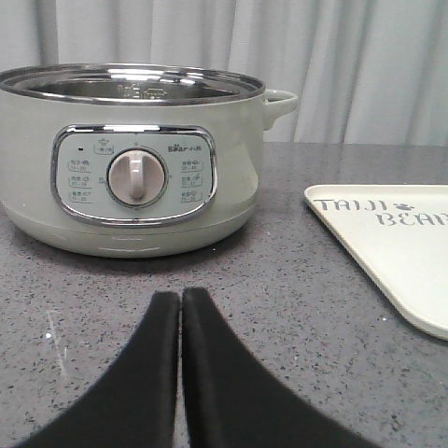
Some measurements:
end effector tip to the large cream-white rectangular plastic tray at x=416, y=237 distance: 38.7 cm.
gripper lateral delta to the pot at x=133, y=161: Left 2.6 cm.
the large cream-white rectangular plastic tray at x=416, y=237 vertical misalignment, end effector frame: Down 11.7 cm.
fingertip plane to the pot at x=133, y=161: 20.3 cm.
